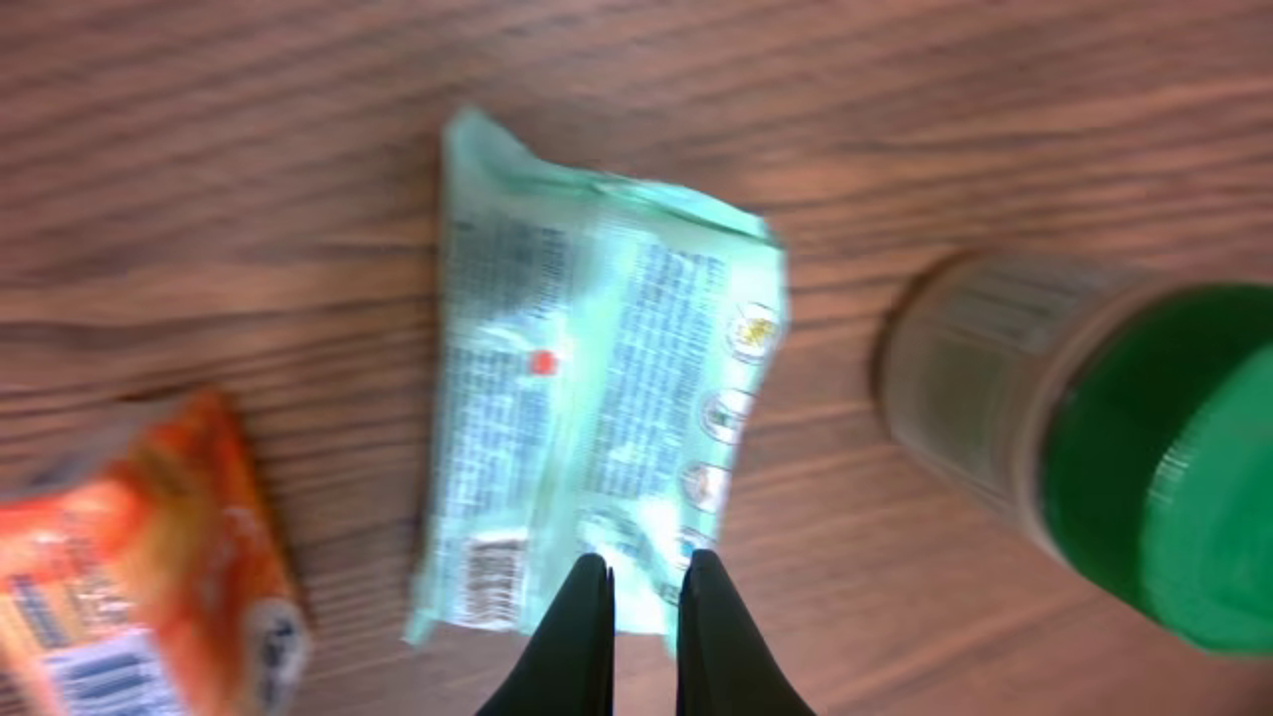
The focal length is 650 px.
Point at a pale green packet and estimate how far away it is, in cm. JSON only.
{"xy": [617, 305], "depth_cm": 13.3}
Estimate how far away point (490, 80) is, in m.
0.14
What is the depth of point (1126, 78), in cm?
17.4
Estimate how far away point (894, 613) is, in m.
0.21
